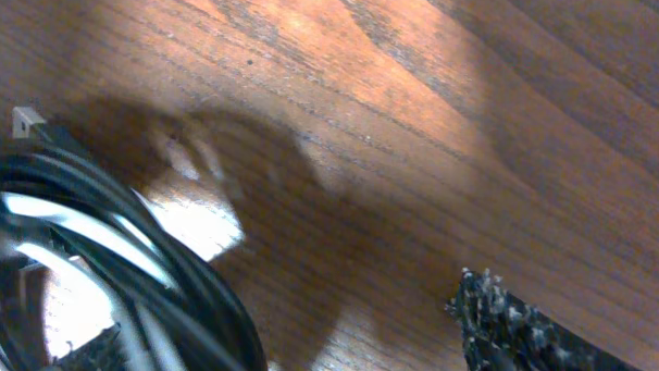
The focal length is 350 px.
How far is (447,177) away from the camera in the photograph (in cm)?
9.6

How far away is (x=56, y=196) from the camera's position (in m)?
0.085

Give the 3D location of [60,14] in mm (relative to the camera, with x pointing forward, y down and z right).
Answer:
(98, -49, -77)

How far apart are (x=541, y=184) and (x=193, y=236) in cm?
9.7

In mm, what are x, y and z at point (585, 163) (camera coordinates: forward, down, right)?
(95, -6, 68)

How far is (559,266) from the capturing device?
9.7cm

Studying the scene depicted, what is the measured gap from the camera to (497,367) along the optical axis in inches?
3.23

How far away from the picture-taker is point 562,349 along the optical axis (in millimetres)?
63

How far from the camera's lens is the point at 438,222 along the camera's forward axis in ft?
0.319

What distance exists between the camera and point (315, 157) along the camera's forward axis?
9.7 cm

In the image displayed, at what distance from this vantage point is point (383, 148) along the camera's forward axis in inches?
3.80

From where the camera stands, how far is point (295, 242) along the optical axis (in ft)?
0.326

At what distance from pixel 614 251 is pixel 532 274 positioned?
0.022 meters

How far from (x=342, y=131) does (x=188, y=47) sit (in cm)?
4.9

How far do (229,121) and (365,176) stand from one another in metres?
0.041

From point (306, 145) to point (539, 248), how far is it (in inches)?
2.74

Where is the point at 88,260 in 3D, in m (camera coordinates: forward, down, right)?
(0.085, 0.019, -0.060)

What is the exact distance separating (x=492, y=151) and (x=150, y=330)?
0.093 m
